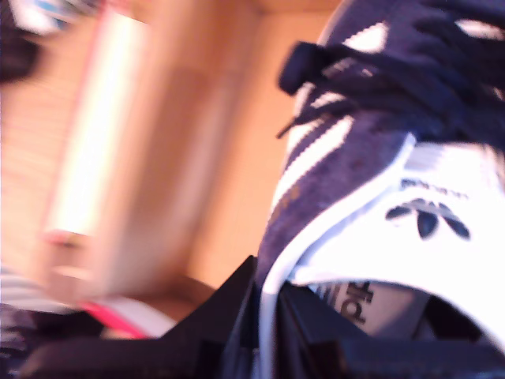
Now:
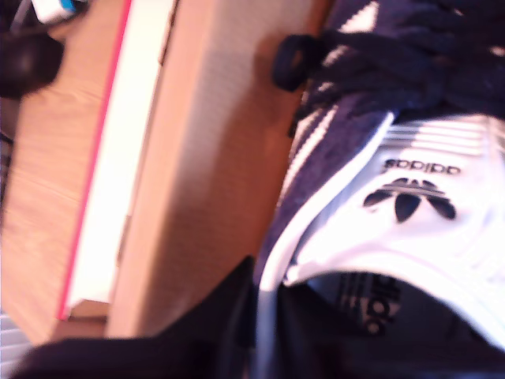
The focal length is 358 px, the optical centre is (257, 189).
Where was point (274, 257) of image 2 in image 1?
moved
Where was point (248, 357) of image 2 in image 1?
on the gripper
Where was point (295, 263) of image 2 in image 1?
moved
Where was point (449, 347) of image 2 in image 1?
on the gripper
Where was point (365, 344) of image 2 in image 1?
on the gripper
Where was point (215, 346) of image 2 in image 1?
on the gripper
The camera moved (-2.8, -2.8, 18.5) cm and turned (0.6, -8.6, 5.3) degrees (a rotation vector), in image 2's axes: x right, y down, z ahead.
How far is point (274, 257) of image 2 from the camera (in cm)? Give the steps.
In image 1: it moved, so can't triangulate
Depth ≈ 9.3 cm
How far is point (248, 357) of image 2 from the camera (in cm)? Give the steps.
In image 1: it moves with the camera, so can't triangulate
Depth ≈ 9.6 cm
